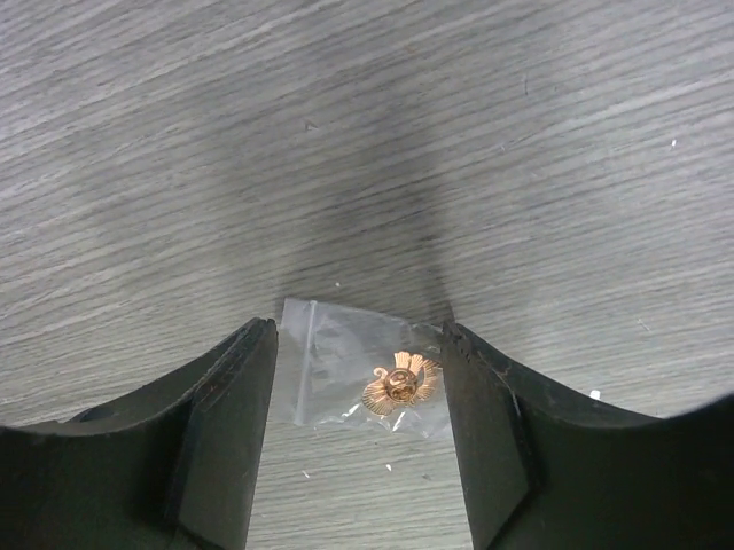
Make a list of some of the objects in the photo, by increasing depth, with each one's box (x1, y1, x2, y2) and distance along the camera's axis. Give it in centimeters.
1. gold metal ornament: [362, 352, 438, 416], 15.2 cm
2. clear plastic bag: [273, 299, 452, 438], 16.1 cm

